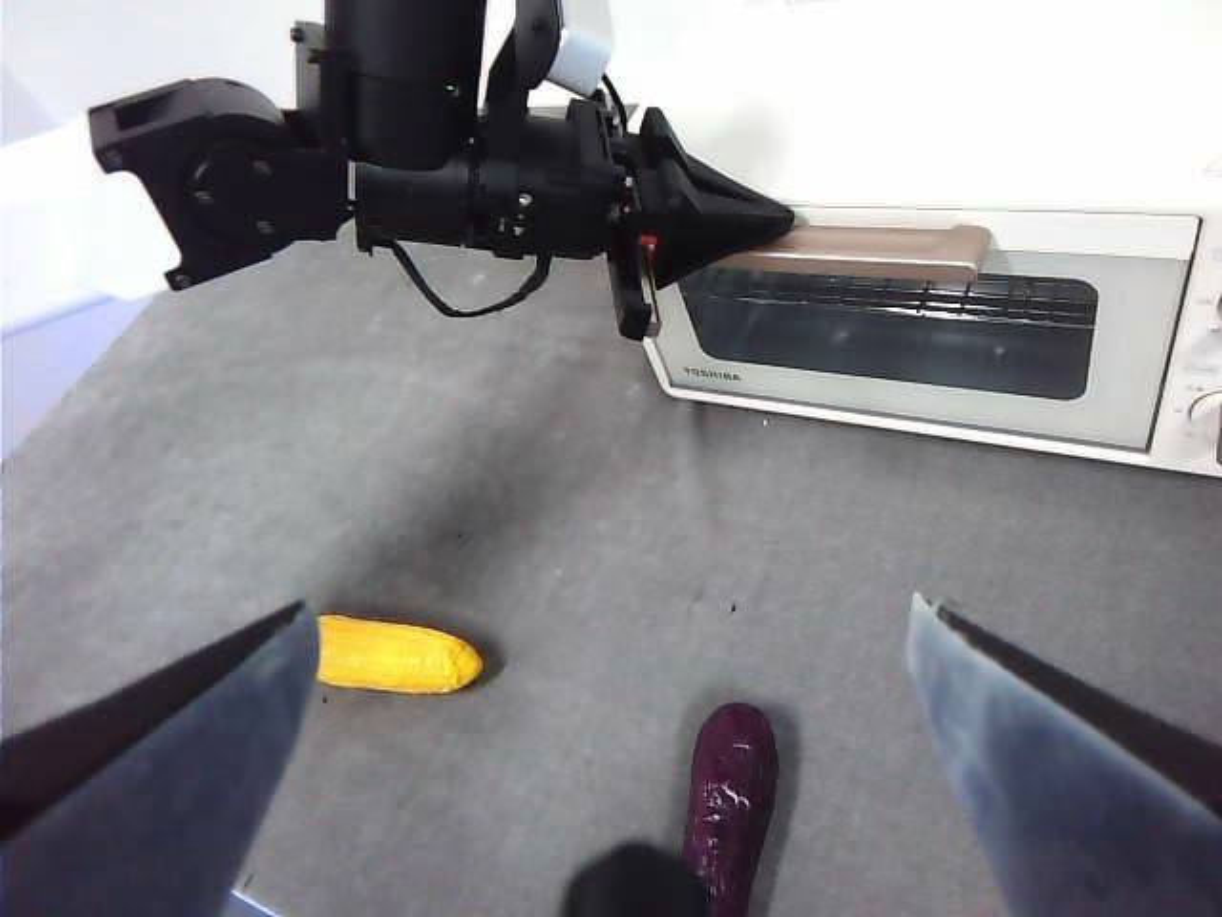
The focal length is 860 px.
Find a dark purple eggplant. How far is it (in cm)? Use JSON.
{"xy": [732, 801], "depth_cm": 41.6}
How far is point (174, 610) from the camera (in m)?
0.652
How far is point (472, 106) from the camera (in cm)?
34.6
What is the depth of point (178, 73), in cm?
112.8
